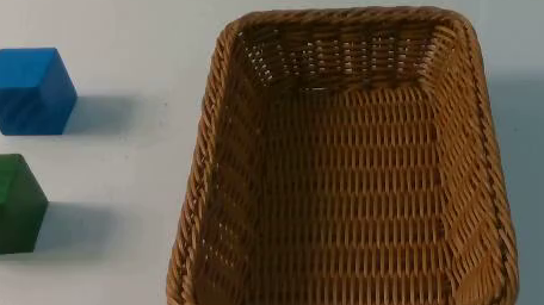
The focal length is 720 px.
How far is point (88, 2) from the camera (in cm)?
73.1
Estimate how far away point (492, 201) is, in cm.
45.3
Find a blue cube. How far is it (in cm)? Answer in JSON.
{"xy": [28, 89], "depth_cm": 56.7}
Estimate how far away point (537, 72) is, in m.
0.630
